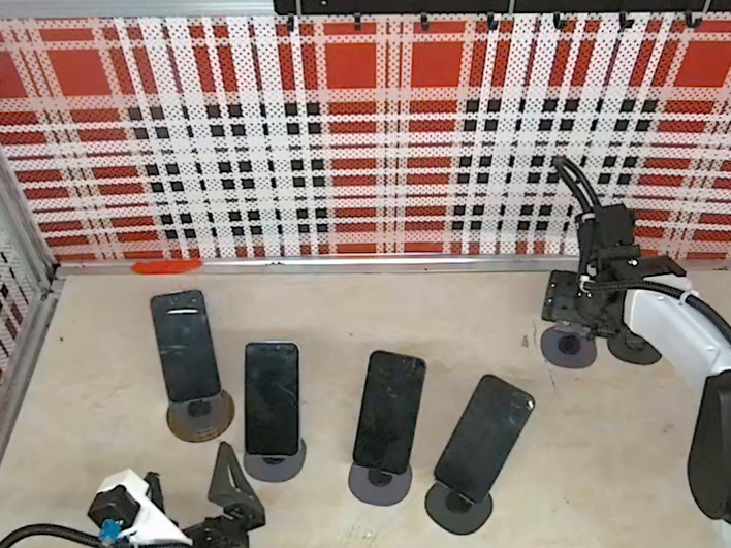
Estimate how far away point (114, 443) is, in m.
1.030
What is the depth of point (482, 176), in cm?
116.9
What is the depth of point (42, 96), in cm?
103.2
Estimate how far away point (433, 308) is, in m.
1.182
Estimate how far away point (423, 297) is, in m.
1.220
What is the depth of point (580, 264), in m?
0.852
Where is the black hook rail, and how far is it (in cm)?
(355, 4), 89.0 cm
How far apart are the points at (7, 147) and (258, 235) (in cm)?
39.2
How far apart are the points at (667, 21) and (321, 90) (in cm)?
45.5
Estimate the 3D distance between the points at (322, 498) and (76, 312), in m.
0.515
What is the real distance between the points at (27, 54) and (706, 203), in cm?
101.0
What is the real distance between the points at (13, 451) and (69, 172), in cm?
41.9
